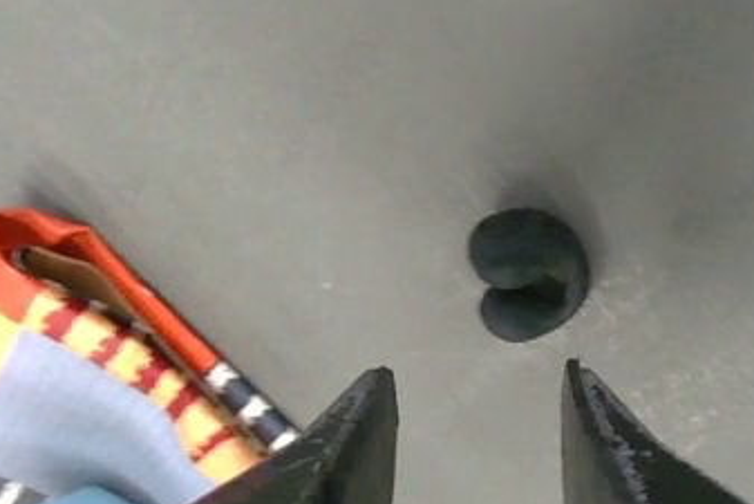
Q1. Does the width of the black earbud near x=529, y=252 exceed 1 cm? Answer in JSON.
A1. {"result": true}

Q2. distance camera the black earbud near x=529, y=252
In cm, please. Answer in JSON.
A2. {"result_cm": 16.5}

